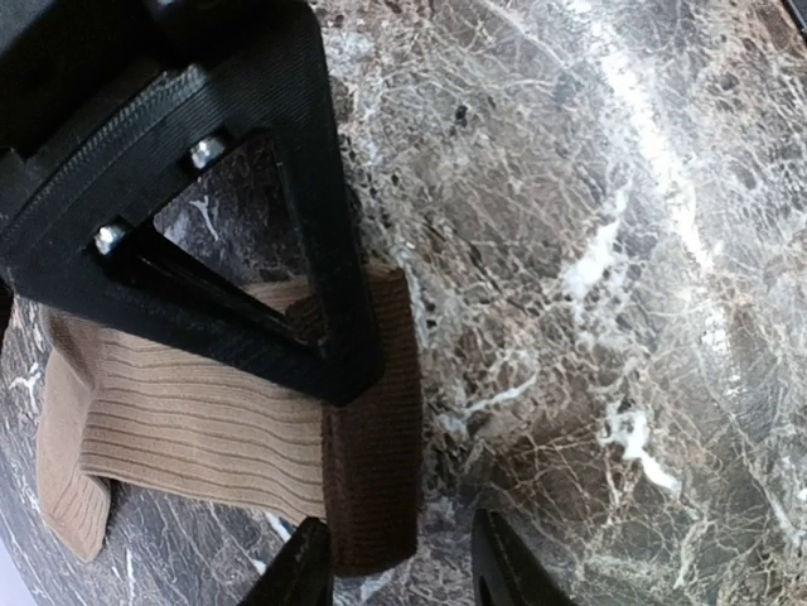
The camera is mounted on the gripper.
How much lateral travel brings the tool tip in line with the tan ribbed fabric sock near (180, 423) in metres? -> left: 0.076 m
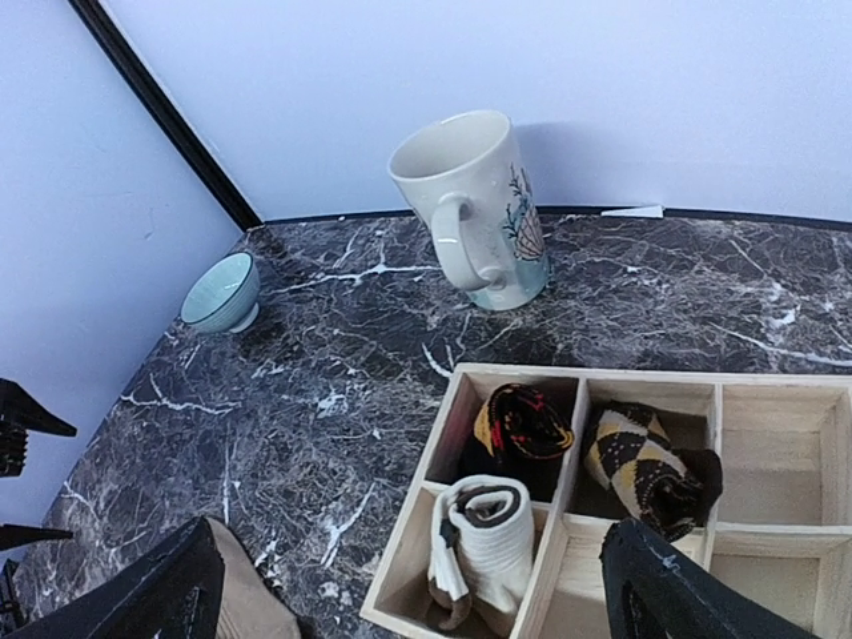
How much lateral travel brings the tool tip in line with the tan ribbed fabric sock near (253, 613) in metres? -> left: 0.115 m
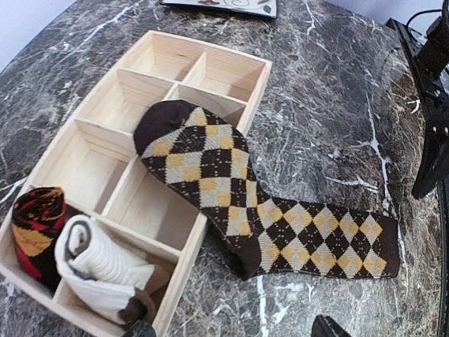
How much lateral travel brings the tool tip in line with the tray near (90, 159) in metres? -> left: 0.150 m
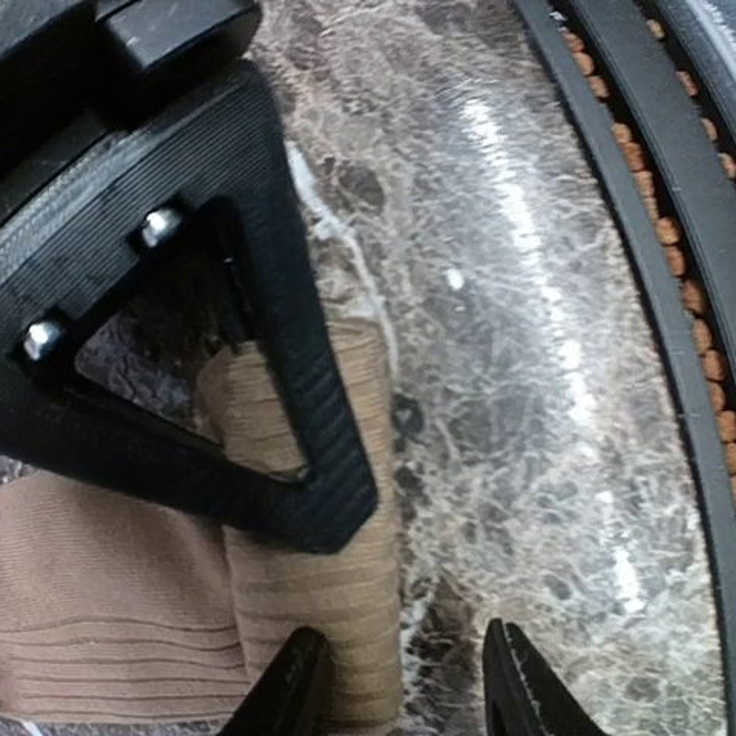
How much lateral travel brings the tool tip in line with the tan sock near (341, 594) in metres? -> left: 0.012 m
